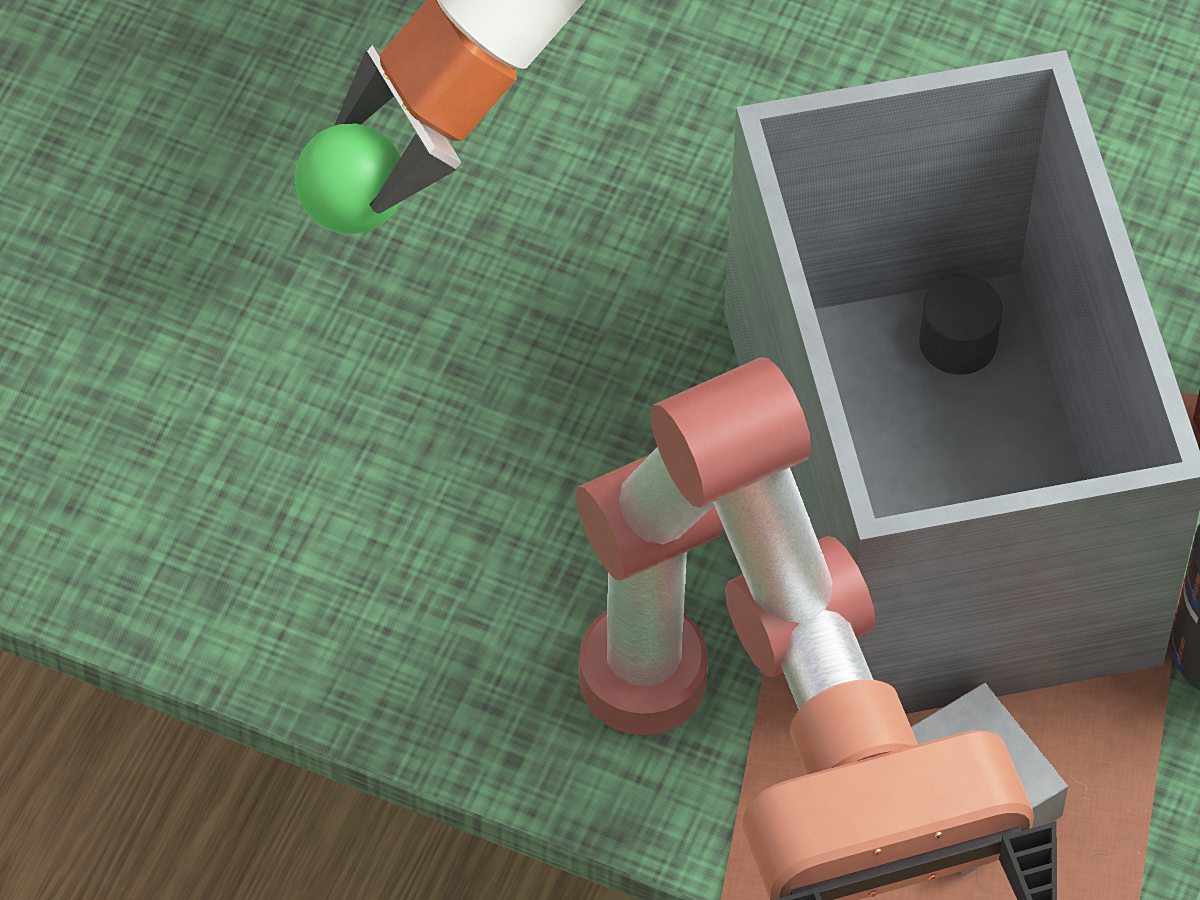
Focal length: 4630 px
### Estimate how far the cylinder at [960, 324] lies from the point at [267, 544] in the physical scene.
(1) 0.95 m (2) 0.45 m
2

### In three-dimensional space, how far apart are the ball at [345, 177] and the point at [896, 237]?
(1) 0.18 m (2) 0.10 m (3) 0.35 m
3

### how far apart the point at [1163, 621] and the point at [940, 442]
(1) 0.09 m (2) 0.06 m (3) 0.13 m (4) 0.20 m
4

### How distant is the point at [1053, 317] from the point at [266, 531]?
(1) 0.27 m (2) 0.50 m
2

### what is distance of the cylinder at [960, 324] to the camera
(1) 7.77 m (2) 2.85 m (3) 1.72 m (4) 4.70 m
2

